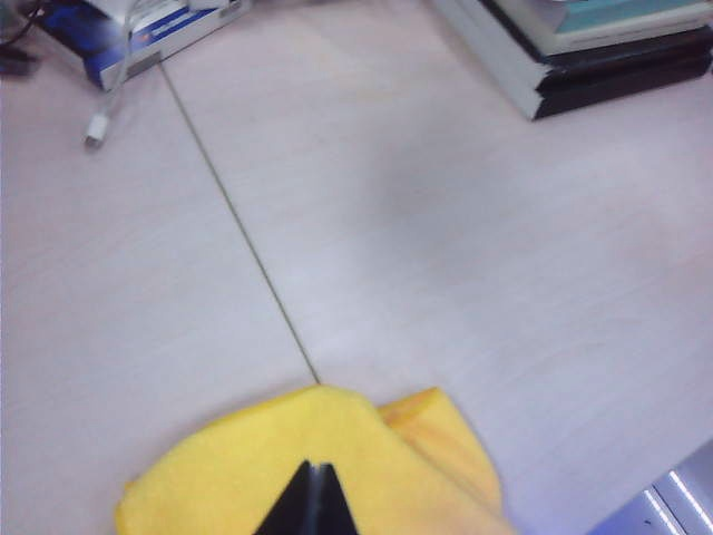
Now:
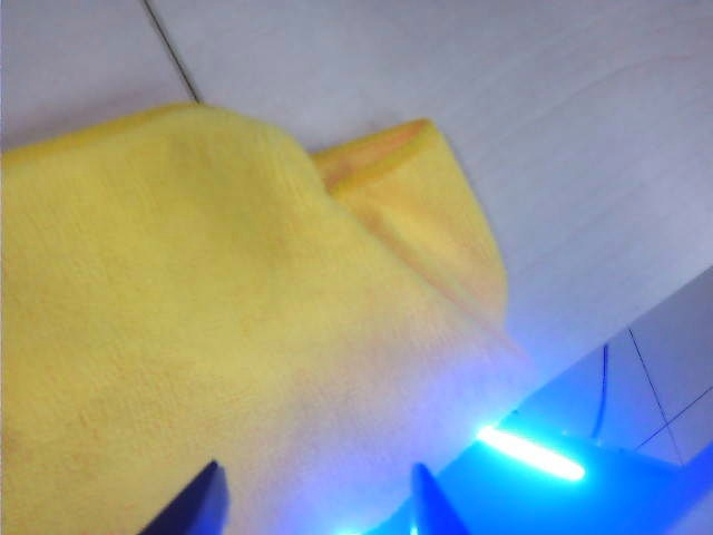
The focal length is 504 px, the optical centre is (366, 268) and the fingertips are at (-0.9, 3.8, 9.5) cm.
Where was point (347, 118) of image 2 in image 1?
[394, 388]
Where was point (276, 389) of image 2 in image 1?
out of view
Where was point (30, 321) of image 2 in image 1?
[231, 496]
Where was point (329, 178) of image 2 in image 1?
[386, 421]
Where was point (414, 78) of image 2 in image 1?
[433, 362]
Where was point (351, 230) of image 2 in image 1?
[401, 449]
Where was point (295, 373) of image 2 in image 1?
out of view
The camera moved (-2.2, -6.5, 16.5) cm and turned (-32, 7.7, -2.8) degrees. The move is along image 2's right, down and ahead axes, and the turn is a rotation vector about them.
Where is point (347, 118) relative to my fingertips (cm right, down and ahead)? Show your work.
In image 1: (394, 388)
Lens distortion: small
Corrected for the turn = (394, 388) rotated by (32, -7.7, 2.8) degrees = (325, 97)
Parallax in x = 325 - 347 = -22 px
Pixels from centre = 325 - 366 = -41 px
Depth = (focal length * move right - pixels from centre * move ahead) / parallax = (504 * (-2.2) - (-41) * 16.5) / (-22) = (-1108.8 - (-676.5)) / (-22) = -432.3 / (-22) = 19.7 cm
Right of the camera = (x - centre x) * depth / focal length = (347 - 366) * 19.7 / 504 = -0.7 cm
Down from the camera = (y - centre y) * depth / focal length = (118 - 268) * 19.7 / 504 = -5.9 cm
From the fingertips = (right, down, depth) - fingertips = (-0.7, -5.9, 19.7) - (-0.9, 3.8, 9.5) = (0.2, -9.7, 10.2) cm
Between the fingers? no
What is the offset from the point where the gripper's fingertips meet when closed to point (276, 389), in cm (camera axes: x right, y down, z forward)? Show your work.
In image 1: out of view, so can't triangulate
Depth by eye ~ 18.8 cm
Right of the camera = (x - centre x) * depth / focal length = (276 - 366) * 18.8 / 504 = -3.4 cm
Down from the camera = (y - centre y) * depth / focal length = (389 - 268) * 18.8 / 504 = 4.5 cm
From the fingertips = (right, down, depth) - fingertips = (-3.4, 4.5, 18.8) - (-0.9, 3.8, 9.5) = (-2.5, 0.7, 9.3) cm
Between the fingers? no
